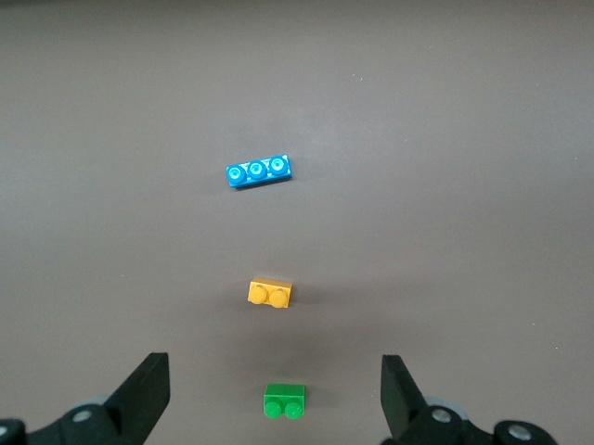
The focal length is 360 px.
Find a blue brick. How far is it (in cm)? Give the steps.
Position in the image: (273, 169)
Edges: (228, 177), (290, 165)
Span in pixels = √((290 − 228)² + (177 − 165)²) = 63 px
Real span ≈ 9.3 cm
Depth = focal length × real span / span in pixels = 360 × 9.3 / 63 = 53.1 cm
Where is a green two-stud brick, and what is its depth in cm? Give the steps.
Position in the image: (283, 399)
Edges: (264, 401), (304, 401)
Span in pixels = 304 − 264 = 40 px
Real span ≈ 6.3 cm
Depth = focal length × real span / span in pixels = 360 × 6.3 / 40 = 56.7 cm
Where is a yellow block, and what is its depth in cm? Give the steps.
Position in the image: (273, 292)
Edges: (250, 289), (289, 296)
Span in pixels = √((289 − 250)² + (296 − 289)²) = 40 px
Real span ≈ 6.0 cm
Depth = focal length × real span / span in pixels = 360 × 6.0 / 40 = 54.0 cm
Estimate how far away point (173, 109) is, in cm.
57.4
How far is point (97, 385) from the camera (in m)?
0.60
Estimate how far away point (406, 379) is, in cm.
12.5
